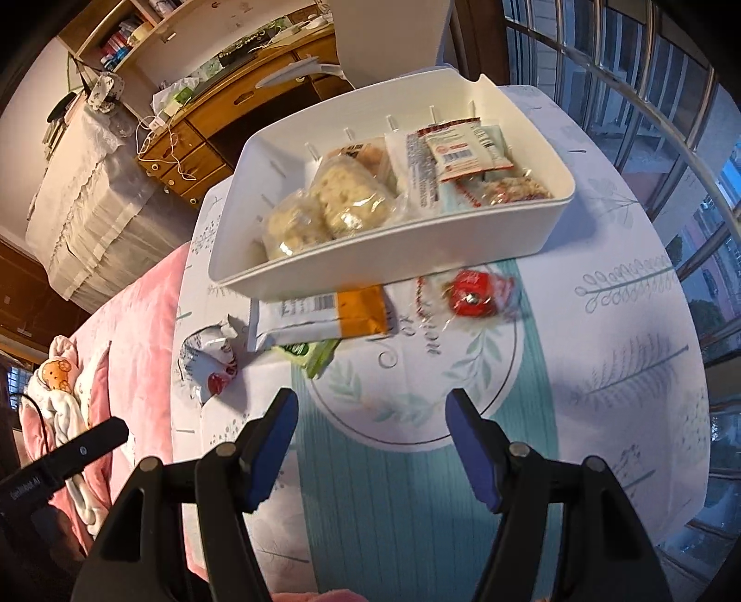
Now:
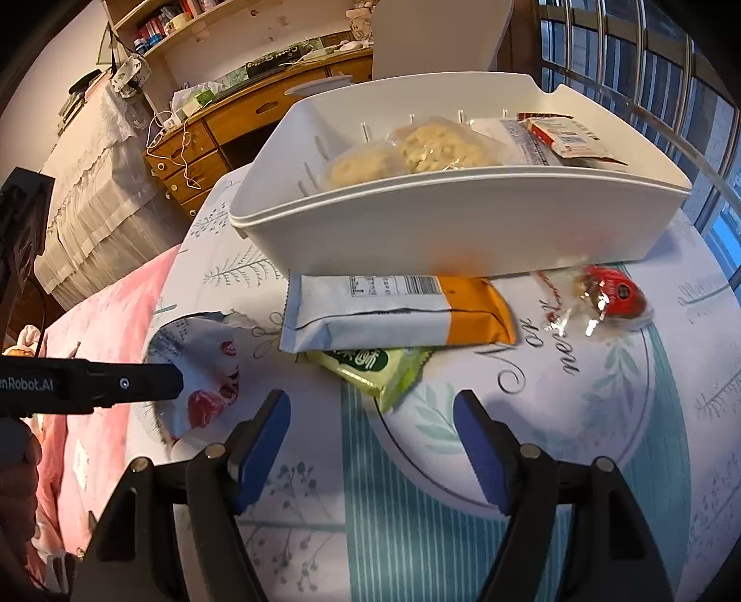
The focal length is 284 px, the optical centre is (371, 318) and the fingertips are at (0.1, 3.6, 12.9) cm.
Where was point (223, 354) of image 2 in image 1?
[223, 352]
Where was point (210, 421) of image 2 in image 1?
[222, 390]
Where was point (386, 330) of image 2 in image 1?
[303, 333]
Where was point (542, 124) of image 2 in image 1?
[435, 140]
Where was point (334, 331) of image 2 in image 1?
[275, 337]
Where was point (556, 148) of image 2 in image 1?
[438, 169]
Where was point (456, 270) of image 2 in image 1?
[355, 284]
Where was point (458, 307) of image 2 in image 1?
[344, 316]
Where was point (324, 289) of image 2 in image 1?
[268, 313]
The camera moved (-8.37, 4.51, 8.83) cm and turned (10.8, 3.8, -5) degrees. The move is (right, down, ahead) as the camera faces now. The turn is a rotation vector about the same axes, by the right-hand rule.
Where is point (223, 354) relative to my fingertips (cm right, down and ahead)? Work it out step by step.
In image 1: (223, 352)
Lens distortion: significant, but it mostly cancels in the depth
Without the rotation = (223, 352) rotated by (-10.8, -3.8, 5) degrees = (187, 395)
Disparity in y = 395 - 354 = 41 px
Pixels from centre = 395 - 318 = 77 px
Depth = (focal length × move down - pixels from centre × move ahead) / disparity = (284 × 4.51 - 77 × 8.83) / 41 = (1280.84 - 679.91) / 41 = 600.93 / 41 = 14.7 cm
Right of the camera ≈ -8.6 cm
Down from the camera ≈ 2.0 cm
Offset = (right, down, depth) - fingertips = (-8.6, 2.0, 14.7) - (0.1, 3.6, 12.9) = (-8.7, -1.6, 1.8) cm
Would closing now pinch that exact spot? no
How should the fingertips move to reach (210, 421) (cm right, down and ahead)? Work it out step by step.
In image 1: (222, 390)
Lens distortion: too large to triangulate
Estimated depth ≈ 15.6 cm
Right of the camera ≈ -10.6 cm
Down from the camera ≈ 6.7 cm
Offset = (right, down, depth) - fingertips = (-10.6, 6.7, 15.6) - (0.1, 3.6, 12.9) = (-10.7, 3.1, 2.7) cm
Would closing now pinch that exact spot? no
